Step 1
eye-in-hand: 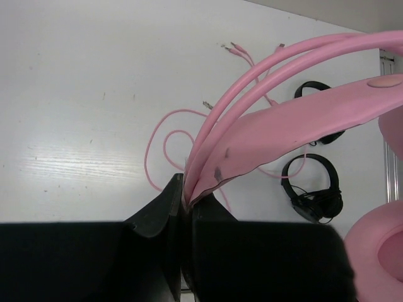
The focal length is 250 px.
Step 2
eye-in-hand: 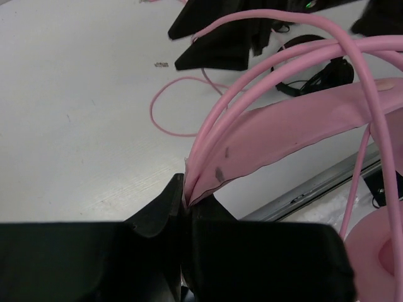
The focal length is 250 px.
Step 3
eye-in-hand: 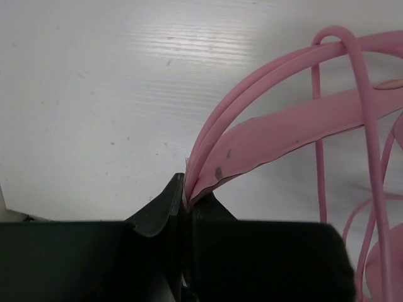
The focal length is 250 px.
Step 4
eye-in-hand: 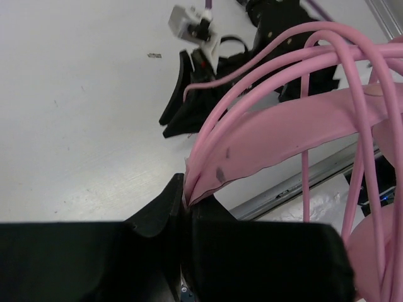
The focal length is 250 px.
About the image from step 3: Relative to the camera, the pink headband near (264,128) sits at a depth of 108 millimeters.
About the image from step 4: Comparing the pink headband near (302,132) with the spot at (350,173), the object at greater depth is the spot at (350,173).
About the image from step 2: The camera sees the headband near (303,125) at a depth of 101 millimeters.
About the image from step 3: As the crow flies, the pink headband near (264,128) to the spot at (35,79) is 335 millimeters.
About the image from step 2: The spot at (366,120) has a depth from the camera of 96 millimeters.
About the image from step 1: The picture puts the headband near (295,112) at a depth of 103 millimeters.
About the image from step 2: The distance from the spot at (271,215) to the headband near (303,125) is 465 millimeters.
